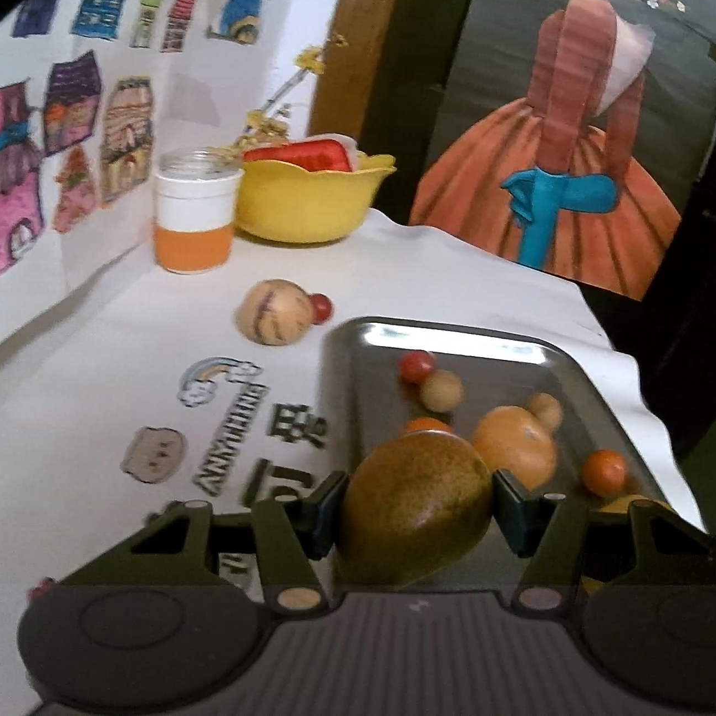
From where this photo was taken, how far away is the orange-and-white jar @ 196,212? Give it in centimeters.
It's roughly 29.4 cm from the lens.
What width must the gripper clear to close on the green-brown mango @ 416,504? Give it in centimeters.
That'd be about 4.7 cm.
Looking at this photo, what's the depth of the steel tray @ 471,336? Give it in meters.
Somewhere near 0.329 m.
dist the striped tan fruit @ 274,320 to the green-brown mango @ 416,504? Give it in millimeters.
Looks like 190 mm.
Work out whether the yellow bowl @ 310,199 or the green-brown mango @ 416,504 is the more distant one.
That's the yellow bowl.
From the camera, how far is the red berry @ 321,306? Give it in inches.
It's about 12.0 in away.
